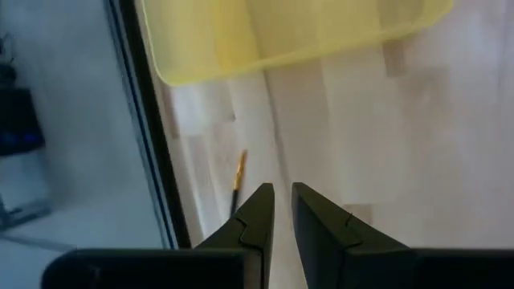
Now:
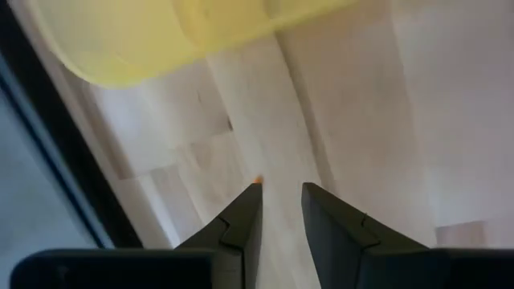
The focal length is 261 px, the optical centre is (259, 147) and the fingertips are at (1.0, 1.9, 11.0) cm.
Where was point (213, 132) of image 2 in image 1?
[224, 120]
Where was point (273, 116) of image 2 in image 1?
[256, 116]
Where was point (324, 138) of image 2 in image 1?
[282, 132]
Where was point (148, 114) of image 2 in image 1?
[193, 104]
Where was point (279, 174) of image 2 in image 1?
[256, 150]
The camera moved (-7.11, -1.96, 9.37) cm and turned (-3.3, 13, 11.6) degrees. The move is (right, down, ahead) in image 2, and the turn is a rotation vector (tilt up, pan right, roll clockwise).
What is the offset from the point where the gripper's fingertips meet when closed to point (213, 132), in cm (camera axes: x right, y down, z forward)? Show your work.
Same point in image 1: (224, 120)
Lens distortion: small
With the camera's turn undone = (224, 120) rotated by (3.3, -13, -11.6) degrees = (154, 117)
Shift in x = 154 - 213 = -59 px
Pixels from centre = 154 - 259 = -105 px
Depth = (focal length * move right - pixels from centre * move ahead) / shift = (261 * (-7.11) - (-105) * 9.37) / (-59) = (-1855.71 - (-983.85)) / (-59) = -871.86 / (-59) = 14.8 cm
Right of the camera = (x - centre x) * depth / focal length = (213 - 259) * 14.8 / 261 = -2.6 cm
Down from the camera = (y - centre y) * depth / focal length = (132 - 147) * 14.8 / 261 = -0.9 cm
Offset = (right, down, depth) - fingertips = (-2.6, -0.9, 14.8) - (1.0, 1.9, 11.0) = (-3.6, -2.8, 3.8) cm
Between the fingers? no
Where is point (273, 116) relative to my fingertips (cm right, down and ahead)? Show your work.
Same point in image 1: (256, 116)
Lens distortion: small
With the camera's turn undone = (256, 116) rotated by (3.3, -13, -11.6) degrees = (188, 107)
Shift in x = 188 - 273 = -85 px
Pixels from centre = 188 - 259 = -71 px
Depth = (focal length * move right - pixels from centre * move ahead) / shift = (261 * (-7.11) - (-71) * 9.37) / (-85) = (-1855.71 - (-665.27)) / (-85) = -1190.44 / (-85) = 14.0 cm
Right of the camera = (x - centre x) * depth / focal length = (273 - 259) * 14.0 / 261 = 0.8 cm
Down from the camera = (y - centre y) * depth / focal length = (116 - 147) * 14.0 / 261 = -1.7 cm
Offset = (right, down, depth) - fingertips = (0.8, -1.7, 14.0) - (1.0, 1.9, 11.0) = (-0.2, -3.6, 3.0) cm
Between the fingers? no
